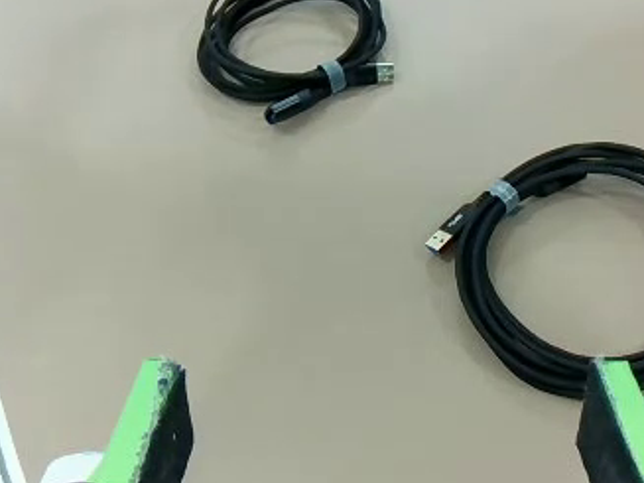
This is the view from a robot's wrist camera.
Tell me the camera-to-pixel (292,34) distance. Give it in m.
0.513

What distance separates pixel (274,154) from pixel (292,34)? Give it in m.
0.118

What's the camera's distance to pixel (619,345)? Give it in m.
0.343

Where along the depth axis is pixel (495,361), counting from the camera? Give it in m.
0.351

